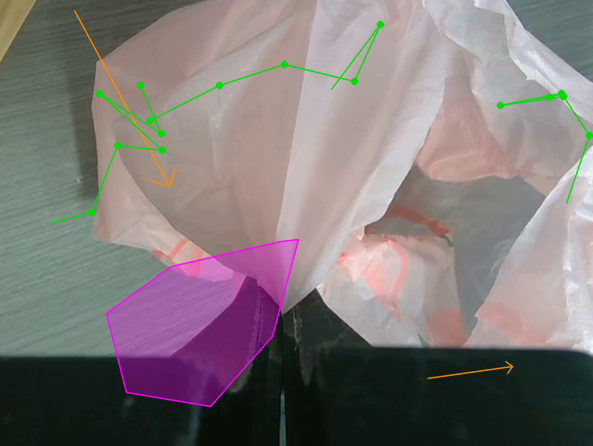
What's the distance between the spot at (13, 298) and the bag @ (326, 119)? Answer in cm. ~27.7 cm.
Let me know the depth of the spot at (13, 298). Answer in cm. ~31.4 cm.
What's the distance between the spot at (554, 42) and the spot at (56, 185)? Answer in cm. ~48.0 cm.
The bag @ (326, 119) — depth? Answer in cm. ~12.5 cm.
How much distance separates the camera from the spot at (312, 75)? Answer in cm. ~12.6 cm.
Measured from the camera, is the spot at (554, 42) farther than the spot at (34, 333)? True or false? True.
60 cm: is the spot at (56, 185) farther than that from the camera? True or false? False.
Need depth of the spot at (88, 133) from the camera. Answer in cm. ~30.1 cm.
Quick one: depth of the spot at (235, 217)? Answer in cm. ~12.5 cm.
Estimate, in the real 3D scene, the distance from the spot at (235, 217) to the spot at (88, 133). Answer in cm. ~21.6 cm.
